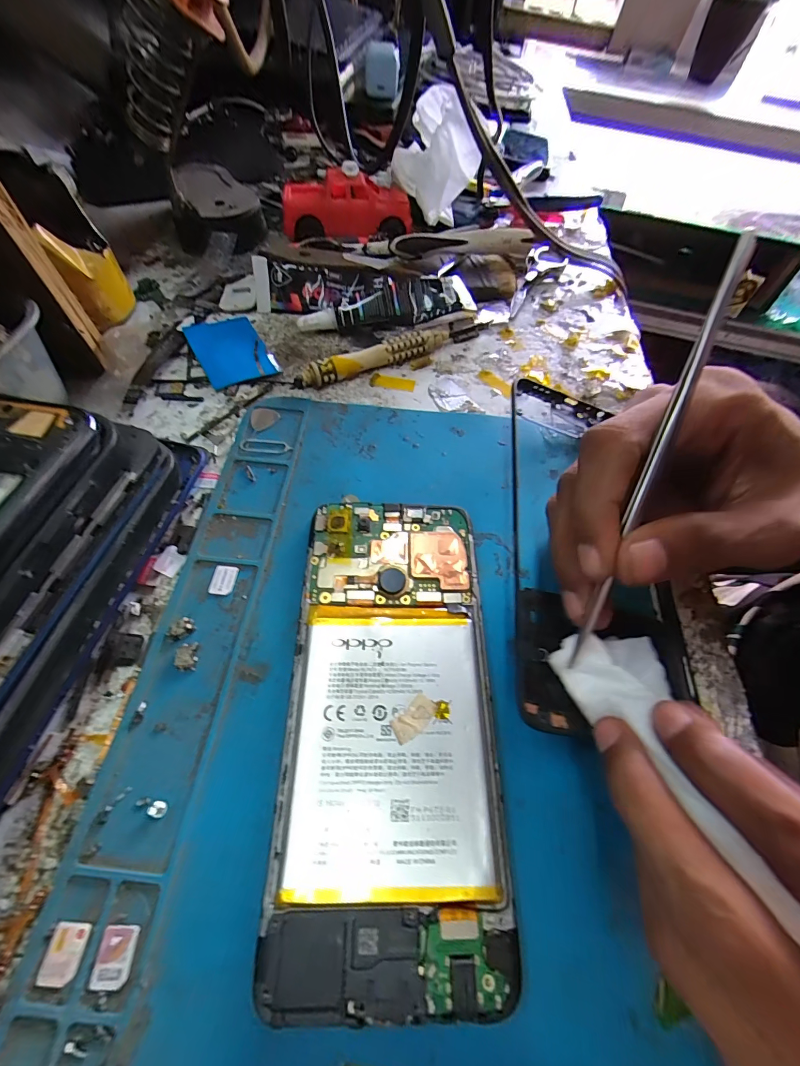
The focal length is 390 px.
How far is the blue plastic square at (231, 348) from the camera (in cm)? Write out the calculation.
Opposite edges: (183, 330), (280, 372)
Real size parallel to the image plane ≈ 6.4 cm
Apparent size = sqrt((280 - 183)^2 + (372 - 330)^2) = 106 px
Depth = focal length * real size / apparent size = 390 * 6.4 / 106 = 23.5 cm
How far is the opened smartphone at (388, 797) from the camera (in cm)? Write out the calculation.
Opposite edges: (388, 503), (388, 1025)
Real size parallel to the image plane ≈ 18.9 cm
Apparent size = 1025 - 503 = 522 px
Depth = focal length * real size / apparent size = 390 * 18.9 / 522 = 14.1 cm
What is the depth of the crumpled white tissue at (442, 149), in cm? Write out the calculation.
Opposite edges: (448, 84), (432, 226)
Real size parallel to the image plane ≈ 10.7 cm
Apparent size = sqrt((448 - 432)^2 + (226 - 84)^2) = 143 px
Depth = focal length * real size / apparent size = 390 * 10.7 / 143 = 29.2 cm
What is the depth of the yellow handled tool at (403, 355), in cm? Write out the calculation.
Opposite edges: (293, 384), (489, 321)
Real size parallel to the image plane ≈ 12.5 cm
Apparent size = sqrt((489 - 293)^2 + (384 - 321)^2) = 206 px
Depth = focal length * real size / apparent size = 390 * 12.5 / 206 = 23.7 cm
